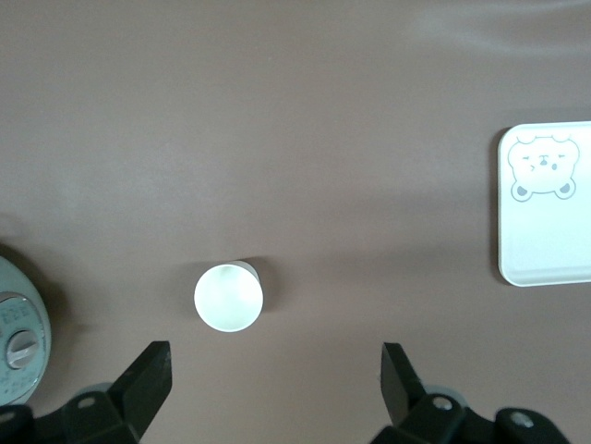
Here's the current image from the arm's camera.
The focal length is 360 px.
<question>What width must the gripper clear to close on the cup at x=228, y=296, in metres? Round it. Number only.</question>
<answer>0.08</answer>
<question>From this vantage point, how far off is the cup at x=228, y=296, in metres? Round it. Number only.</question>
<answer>0.41</answer>
